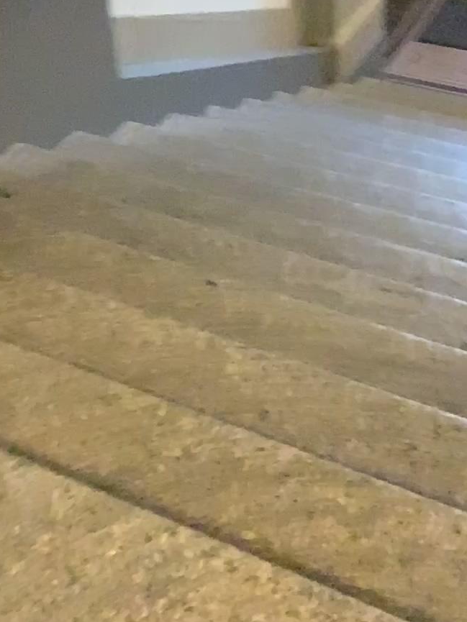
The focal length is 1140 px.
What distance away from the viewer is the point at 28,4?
12.1 ft

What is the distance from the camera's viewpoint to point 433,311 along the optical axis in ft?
9.47

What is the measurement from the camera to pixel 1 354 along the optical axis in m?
2.24

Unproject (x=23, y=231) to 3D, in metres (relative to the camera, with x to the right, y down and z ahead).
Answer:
(-0.56, -0.21, 2.99)

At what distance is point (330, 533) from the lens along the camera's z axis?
1.83 m

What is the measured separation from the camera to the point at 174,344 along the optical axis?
2415 millimetres

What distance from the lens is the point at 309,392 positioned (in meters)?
2.29

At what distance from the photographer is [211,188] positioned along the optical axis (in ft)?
12.3

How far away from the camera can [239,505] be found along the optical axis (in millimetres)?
1872

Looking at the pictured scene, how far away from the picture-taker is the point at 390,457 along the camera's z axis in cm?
208

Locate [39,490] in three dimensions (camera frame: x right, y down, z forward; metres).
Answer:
(-0.29, 0.27, 1.72)

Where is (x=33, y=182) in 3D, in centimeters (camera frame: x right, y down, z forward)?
(-62, -40, 350)
